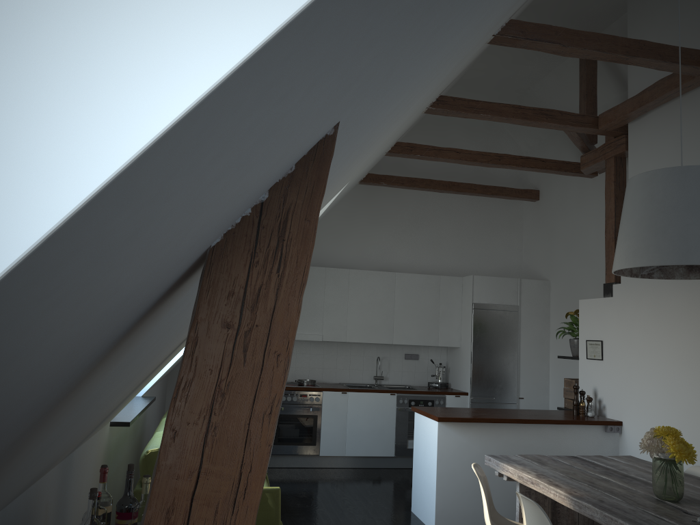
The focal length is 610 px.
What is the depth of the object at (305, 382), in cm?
742.1
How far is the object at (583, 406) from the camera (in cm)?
549.3
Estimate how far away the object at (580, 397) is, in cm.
558.2
